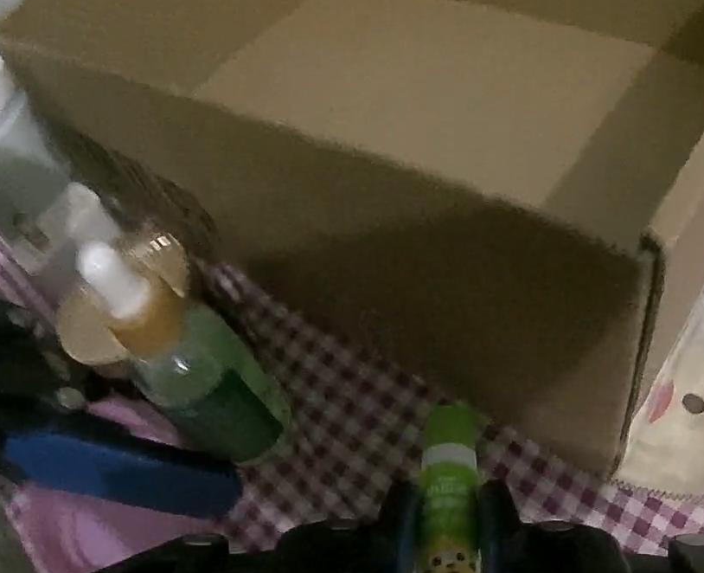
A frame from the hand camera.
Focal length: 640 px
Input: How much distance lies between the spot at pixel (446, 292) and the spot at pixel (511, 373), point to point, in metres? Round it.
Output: 0.03 metres
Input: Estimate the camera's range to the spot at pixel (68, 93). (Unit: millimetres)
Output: 226 millimetres
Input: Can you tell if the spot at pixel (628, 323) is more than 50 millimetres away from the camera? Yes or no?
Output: yes
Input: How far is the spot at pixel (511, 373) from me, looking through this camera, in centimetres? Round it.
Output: 16 centimetres
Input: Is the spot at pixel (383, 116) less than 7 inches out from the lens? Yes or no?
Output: no
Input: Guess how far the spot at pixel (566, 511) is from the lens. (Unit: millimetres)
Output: 175 millimetres
